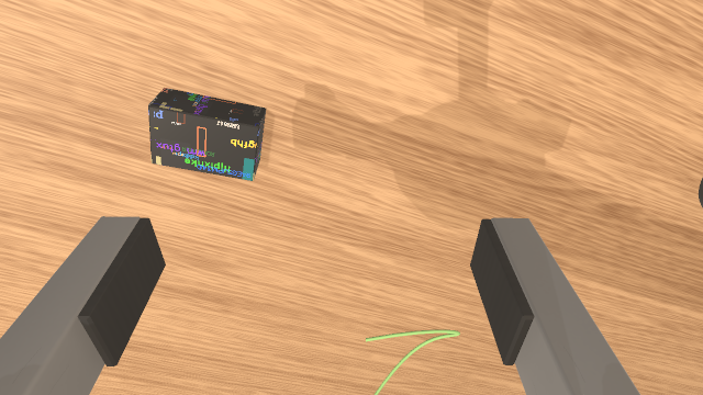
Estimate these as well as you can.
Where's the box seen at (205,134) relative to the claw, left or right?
left

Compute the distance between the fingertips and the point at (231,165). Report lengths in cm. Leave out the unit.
17.6

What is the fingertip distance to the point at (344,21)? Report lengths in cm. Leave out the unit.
17.8

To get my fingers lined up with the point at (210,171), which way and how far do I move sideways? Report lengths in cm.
left by 8.0

